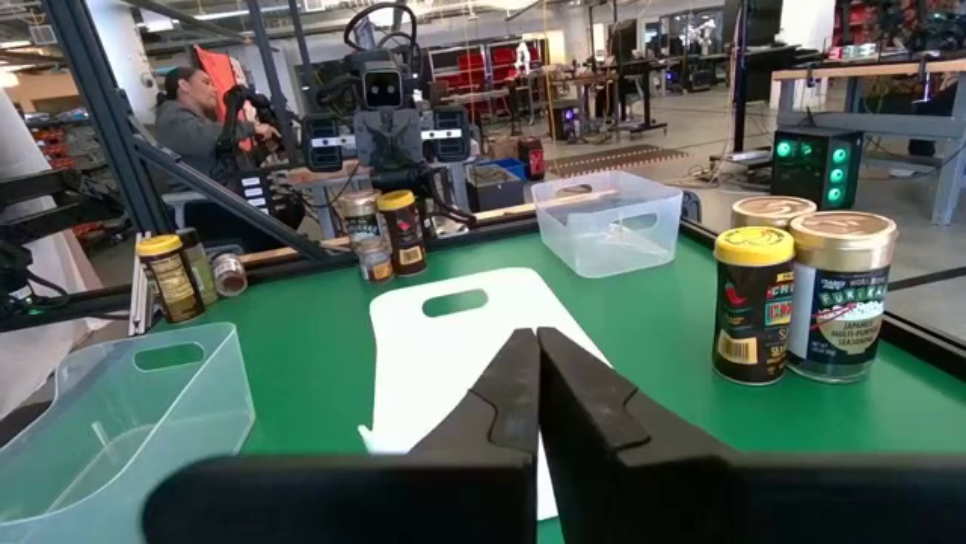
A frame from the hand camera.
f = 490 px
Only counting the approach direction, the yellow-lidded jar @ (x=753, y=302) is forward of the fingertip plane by 21.3 cm.
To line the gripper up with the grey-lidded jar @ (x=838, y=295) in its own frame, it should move 22.6 cm right and 7.4 cm down.
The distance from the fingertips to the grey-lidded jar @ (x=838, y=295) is 31.0 cm.
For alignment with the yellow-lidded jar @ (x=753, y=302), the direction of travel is right.
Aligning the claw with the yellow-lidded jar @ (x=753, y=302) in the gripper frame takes 17.9 cm right and 8.6 cm down.
